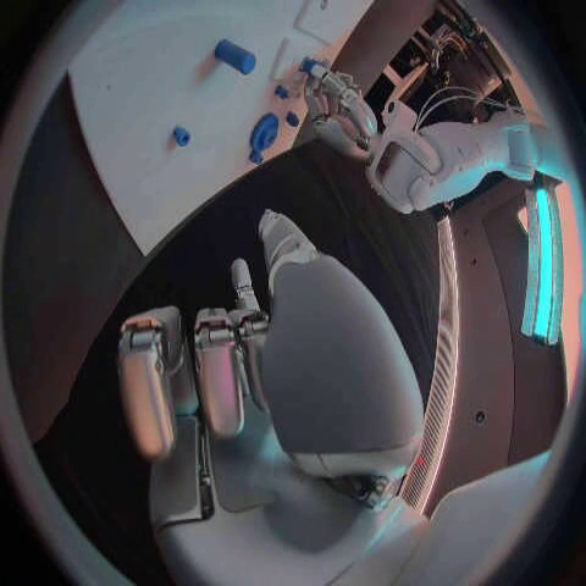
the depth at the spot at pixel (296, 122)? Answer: ~0.251 m.
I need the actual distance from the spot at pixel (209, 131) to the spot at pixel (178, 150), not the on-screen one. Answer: ~0.042 m.
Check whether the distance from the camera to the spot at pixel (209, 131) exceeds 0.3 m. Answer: No.
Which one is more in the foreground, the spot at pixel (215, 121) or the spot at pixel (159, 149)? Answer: The spot at pixel (159, 149).
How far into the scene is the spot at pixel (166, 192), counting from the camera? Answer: ~0.153 m.
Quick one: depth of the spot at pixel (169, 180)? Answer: ~0.143 m.
